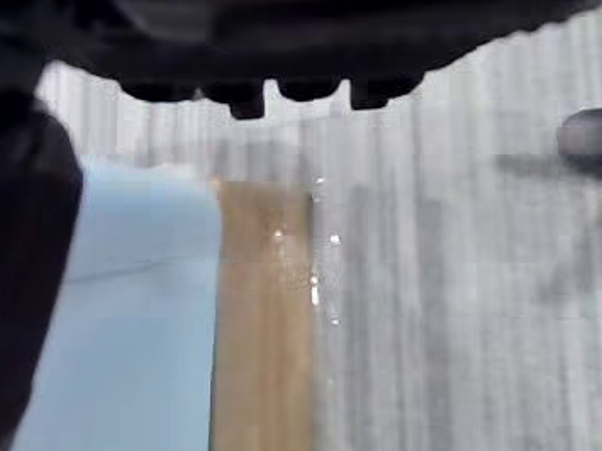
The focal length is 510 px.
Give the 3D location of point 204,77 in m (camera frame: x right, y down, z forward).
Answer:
(-0.013, -0.021, 0.069)

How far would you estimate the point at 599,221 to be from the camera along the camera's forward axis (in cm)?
61.2

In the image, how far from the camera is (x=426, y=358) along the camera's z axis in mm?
712

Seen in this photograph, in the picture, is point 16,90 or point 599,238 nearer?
point 16,90

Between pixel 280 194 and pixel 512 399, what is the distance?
38.3cm

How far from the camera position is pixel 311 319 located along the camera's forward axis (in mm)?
802

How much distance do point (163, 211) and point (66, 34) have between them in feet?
1.672

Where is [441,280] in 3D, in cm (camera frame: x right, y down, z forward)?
(17.5, 6.9, 69.9)

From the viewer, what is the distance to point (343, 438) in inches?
30.66

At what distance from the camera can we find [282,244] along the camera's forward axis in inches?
31.02

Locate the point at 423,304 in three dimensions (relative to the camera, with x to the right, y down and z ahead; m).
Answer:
(0.155, 0.101, 0.712)

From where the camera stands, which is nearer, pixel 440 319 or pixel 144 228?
pixel 144 228

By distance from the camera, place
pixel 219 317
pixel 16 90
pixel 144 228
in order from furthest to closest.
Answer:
pixel 219 317 → pixel 144 228 → pixel 16 90

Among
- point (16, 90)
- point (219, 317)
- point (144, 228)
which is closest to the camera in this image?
point (16, 90)

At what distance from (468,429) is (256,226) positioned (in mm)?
361

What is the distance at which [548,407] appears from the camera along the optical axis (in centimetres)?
64.5

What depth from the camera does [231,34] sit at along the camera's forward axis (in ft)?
0.182

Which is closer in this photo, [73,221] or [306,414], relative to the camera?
[73,221]

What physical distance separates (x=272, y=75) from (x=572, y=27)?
2.140 feet

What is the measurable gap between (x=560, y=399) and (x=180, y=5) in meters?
0.692

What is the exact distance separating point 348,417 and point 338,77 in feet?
2.499

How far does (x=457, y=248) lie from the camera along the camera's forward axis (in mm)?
687

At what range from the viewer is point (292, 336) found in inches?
31.78
